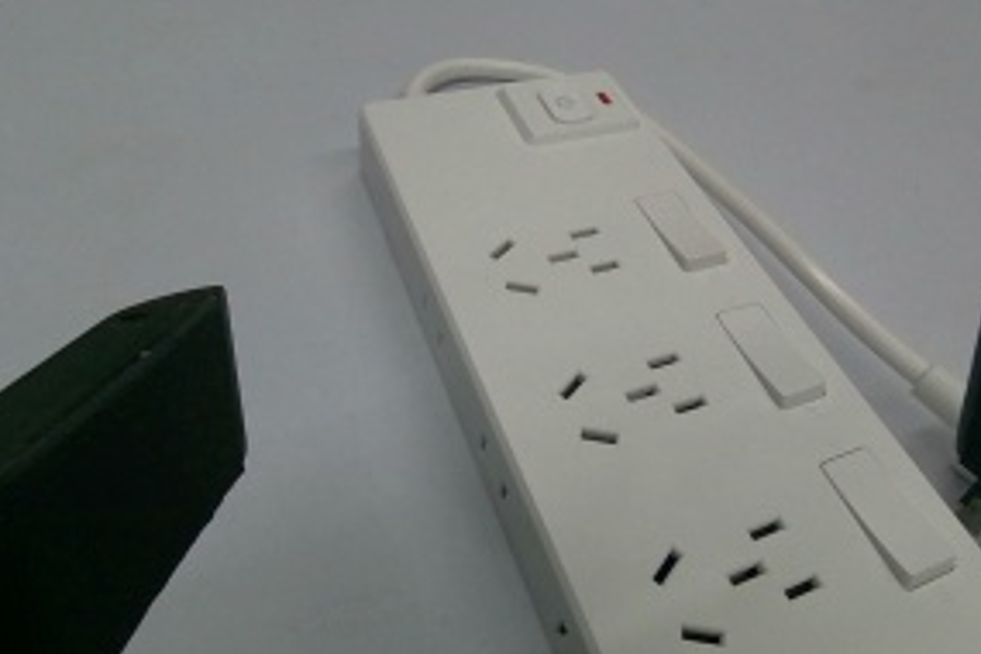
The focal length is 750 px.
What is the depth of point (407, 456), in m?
0.18
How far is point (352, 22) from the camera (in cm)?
29.9
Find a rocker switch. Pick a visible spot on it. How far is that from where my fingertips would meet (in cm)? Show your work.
Where the fingertips would meet: pixel (614, 356), depth ≈ 11.4 cm
Rocker switch: pixel (772, 356), depth ≈ 18.0 cm
Forward = object depth - fingertip depth = 18.0 - 11.4 = 6.6 cm
Right of the fingertips ≈ 4.4 cm
Down from the fingertips ≈ 0.4 cm
Total distance = √(forward² + right² + down²) = √(6.6² + 4.4² + 0.4²) = 7.9 cm
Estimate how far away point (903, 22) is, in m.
0.35
